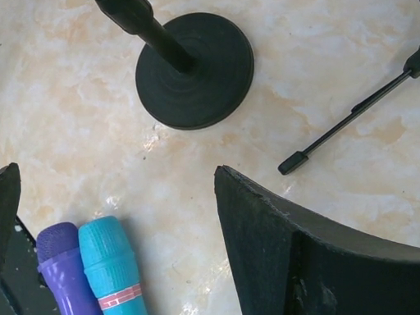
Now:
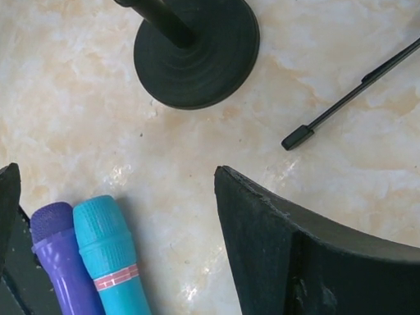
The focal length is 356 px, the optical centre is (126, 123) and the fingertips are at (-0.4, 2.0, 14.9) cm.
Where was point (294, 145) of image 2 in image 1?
[290, 170]
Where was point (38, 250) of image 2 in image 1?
[43, 270]
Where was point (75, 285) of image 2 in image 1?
[80, 304]
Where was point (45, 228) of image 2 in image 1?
[51, 248]
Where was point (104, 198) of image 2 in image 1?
[108, 219]
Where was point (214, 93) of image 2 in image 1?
[211, 115]
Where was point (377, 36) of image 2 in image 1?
[365, 69]
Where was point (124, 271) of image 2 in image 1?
[128, 291]
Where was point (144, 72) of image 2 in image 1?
[146, 93]
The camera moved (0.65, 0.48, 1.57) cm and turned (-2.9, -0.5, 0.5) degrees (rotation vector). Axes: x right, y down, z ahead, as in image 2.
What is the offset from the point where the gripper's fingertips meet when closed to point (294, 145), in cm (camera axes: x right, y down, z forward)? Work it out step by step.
In image 1: (290, 170)
Lens distortion: small
Corrected for the turn = (290, 170) rotated by (2.9, 0.5, -0.5) degrees = (293, 150)
Disparity in y = 150 - 145 = 5 px, too small to triangulate
Depth by eye ≈ 24.9 cm
Right of the camera ≈ 11.9 cm
Down from the camera ≈ 1.6 cm
Offset = (right, down, depth) - fingertips = (11.9, 1.6, 24.9) - (-0.4, 2.0, 14.9) = (12.3, -0.4, 10.0) cm
Between the fingers? no
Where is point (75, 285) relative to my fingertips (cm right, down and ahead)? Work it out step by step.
In image 1: (80, 304)
Lens distortion: small, but the point shifts too little to triangulate reliably
Depth by eye ≈ 29.3 cm
Right of the camera = (x - centre x) · depth / focal length = (75 - 126) · 29.3 / 356 = -4.2 cm
Down from the camera = (y - centre y) · depth / focal length = (285 - 123) · 29.3 / 356 = 13.3 cm
Offset = (right, down, depth) - fingertips = (-4.2, 13.3, 29.3) - (-0.4, 2.0, 14.9) = (-3.8, 11.3, 14.4) cm
Between the fingers? no
